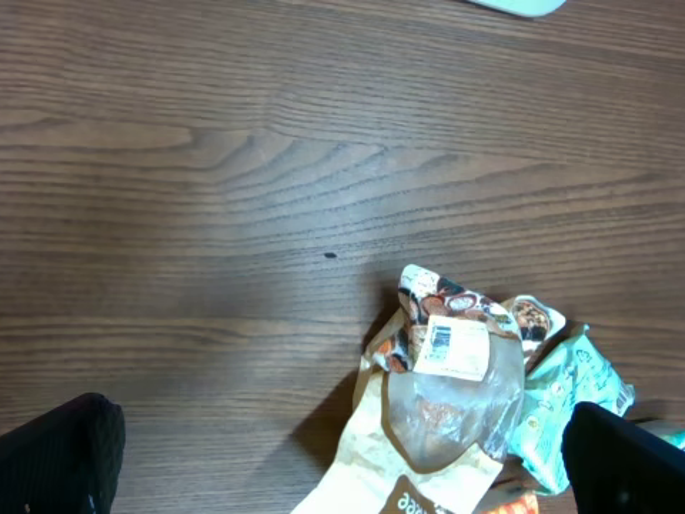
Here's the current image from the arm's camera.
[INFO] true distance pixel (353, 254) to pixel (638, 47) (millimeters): 290
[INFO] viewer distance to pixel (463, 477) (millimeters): 311
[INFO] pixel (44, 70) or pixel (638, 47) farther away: pixel (638, 47)
